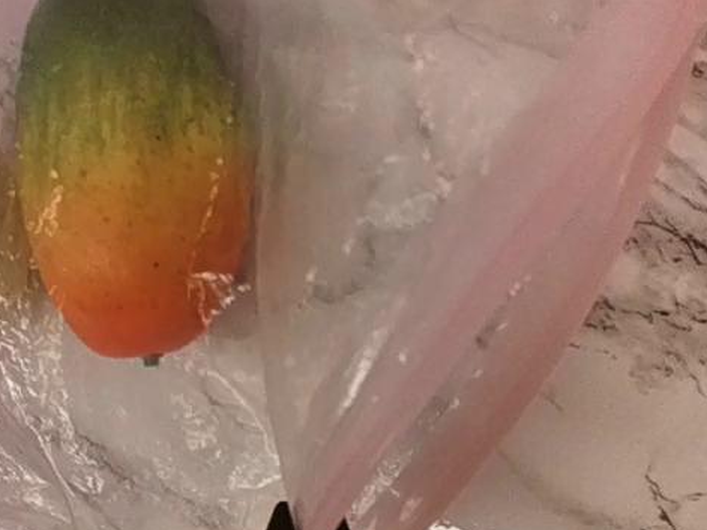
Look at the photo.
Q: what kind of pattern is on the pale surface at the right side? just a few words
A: dark, marble-like veins
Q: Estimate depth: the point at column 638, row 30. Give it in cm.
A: The point at column 638, row 30 sits about 11.3 centimetres away.
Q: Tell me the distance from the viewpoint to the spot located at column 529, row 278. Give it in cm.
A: Roughly 12.1 centimetres.
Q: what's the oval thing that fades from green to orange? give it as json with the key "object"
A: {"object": "a fruit, possibly a mango or papaya"}
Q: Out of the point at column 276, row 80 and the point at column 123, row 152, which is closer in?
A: The point at column 123, row 152 is the nearer one.
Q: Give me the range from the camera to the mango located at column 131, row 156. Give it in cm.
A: Approximately 9.9 centimetres.
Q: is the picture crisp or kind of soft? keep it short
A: kind of soft and grainy
